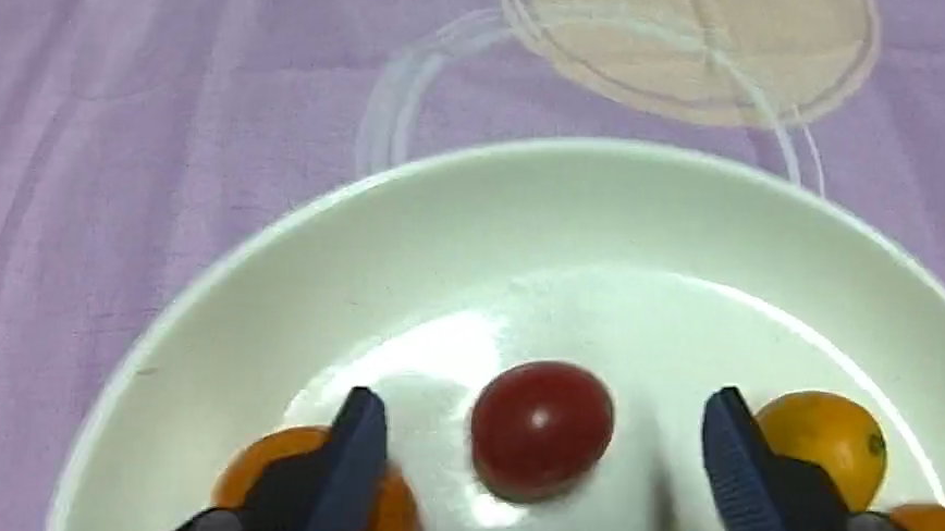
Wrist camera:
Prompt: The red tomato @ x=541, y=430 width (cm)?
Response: 3

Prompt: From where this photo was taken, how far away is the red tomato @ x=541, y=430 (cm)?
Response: 13

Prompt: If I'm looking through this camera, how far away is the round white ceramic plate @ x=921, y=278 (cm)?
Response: 16

